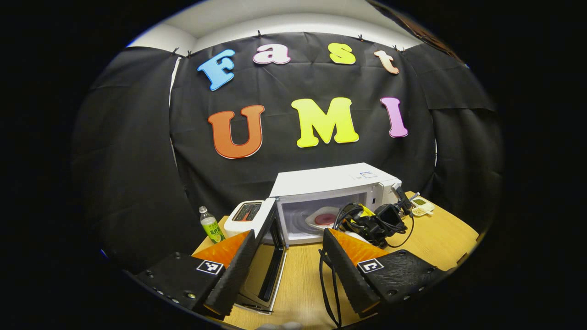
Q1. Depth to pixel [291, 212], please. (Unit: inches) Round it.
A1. Roughly 23 inches from the viewpoint.

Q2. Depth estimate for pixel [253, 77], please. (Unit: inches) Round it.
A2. The camera is 25 inches from pixel [253, 77].

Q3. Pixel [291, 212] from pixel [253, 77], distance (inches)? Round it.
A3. That's roughly 32 inches.

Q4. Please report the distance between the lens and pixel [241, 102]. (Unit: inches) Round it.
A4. The depth is 26 inches.

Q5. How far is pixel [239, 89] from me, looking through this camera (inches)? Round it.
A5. About 26 inches.

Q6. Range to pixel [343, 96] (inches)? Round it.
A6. Its depth is about 28 inches.

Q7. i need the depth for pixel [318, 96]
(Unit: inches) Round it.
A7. The camera is 28 inches from pixel [318, 96].

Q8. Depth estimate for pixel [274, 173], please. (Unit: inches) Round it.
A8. That's 29 inches.

